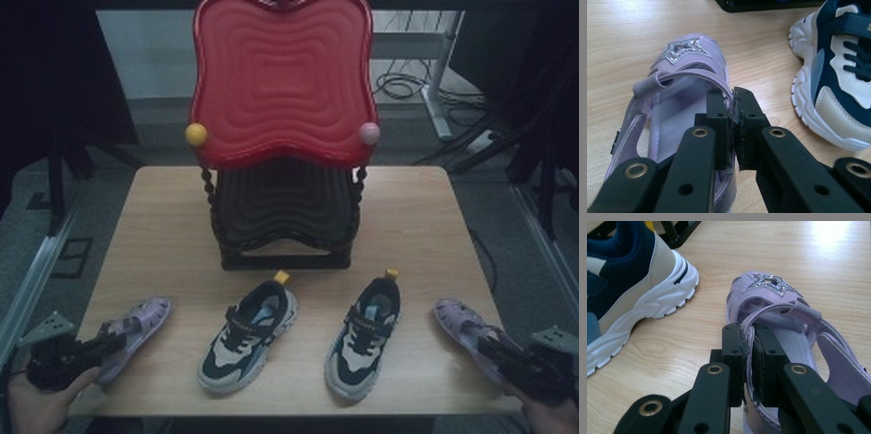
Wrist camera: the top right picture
- distance from camera to the spot at [670, 38]: 0.23m
- distance from camera to the spot at [820, 154]: 0.21m
- distance from camera to the spot at [827, 59]: 0.22m
- distance from camera to the spot at [866, 44]: 0.21m
- distance from camera to the spot at [832, 108]: 0.19m
- distance from camera to the spot at [815, 143]: 0.22m
- the spot at [729, 45] camera range: 0.26m
